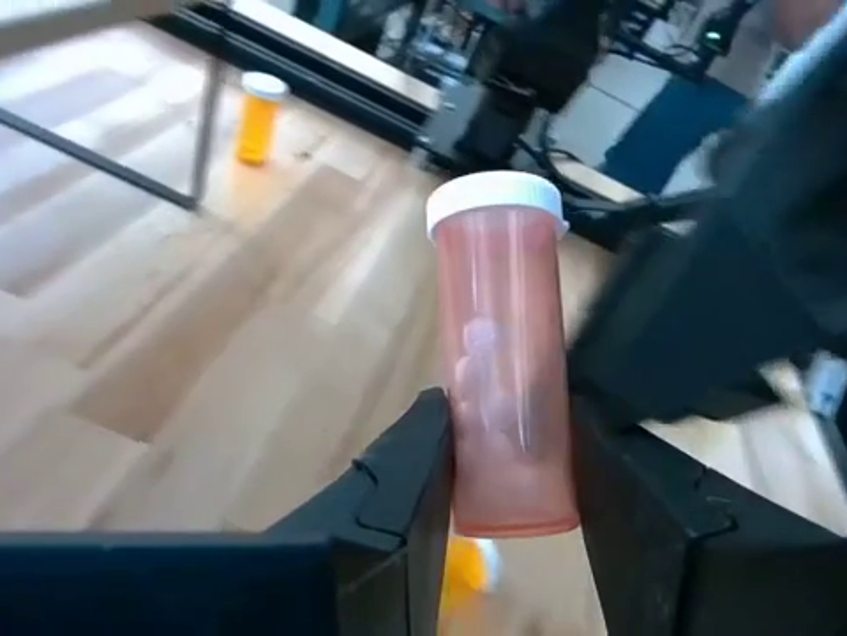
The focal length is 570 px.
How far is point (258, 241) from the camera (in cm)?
37.6
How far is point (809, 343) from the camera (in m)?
0.096
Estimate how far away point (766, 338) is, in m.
0.096
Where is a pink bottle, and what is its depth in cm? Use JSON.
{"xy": [493, 211], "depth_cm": 10.5}
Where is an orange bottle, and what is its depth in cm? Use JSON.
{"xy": [265, 89], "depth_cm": 40.0}
